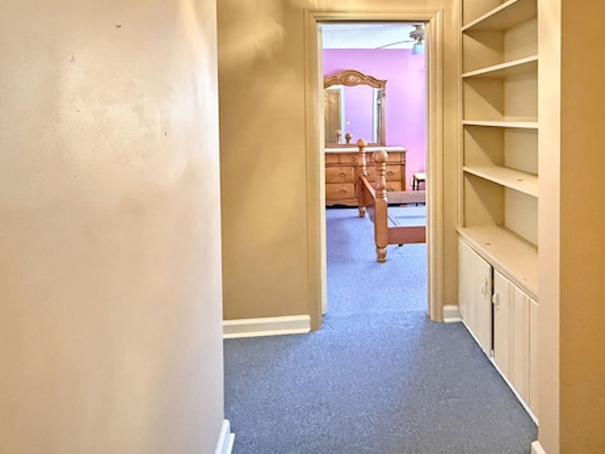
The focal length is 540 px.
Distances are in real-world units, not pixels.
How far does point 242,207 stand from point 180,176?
177 cm

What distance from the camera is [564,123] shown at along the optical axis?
172 cm

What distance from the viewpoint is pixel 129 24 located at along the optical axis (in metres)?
1.10

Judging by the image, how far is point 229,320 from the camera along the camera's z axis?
11.2 feet

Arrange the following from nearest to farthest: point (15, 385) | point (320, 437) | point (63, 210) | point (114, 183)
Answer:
point (15, 385), point (63, 210), point (114, 183), point (320, 437)

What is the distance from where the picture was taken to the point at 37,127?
72 centimetres

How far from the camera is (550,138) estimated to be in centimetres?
180

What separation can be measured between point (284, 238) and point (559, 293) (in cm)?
184

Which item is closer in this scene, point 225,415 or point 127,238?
point 127,238

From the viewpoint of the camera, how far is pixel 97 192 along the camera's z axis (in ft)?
3.07

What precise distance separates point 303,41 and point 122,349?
2.50 metres

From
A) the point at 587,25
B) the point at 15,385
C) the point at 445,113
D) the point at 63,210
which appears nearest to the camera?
the point at 15,385

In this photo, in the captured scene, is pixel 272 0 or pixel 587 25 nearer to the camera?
pixel 587 25

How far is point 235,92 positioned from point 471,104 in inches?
57.1

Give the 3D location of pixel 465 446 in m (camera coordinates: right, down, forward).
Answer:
(0.66, 0.88, 2.21)

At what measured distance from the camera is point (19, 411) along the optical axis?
685mm

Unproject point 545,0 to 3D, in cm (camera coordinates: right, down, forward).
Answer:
(83, -78, 178)

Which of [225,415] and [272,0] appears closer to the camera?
[225,415]

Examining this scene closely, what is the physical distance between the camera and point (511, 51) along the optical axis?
315 centimetres

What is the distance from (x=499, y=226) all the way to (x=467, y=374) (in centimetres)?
105

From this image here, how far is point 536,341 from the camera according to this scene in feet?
7.35

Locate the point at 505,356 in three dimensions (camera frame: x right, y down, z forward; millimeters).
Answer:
(990, 626, 2630)

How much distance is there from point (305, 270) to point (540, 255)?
1681 mm
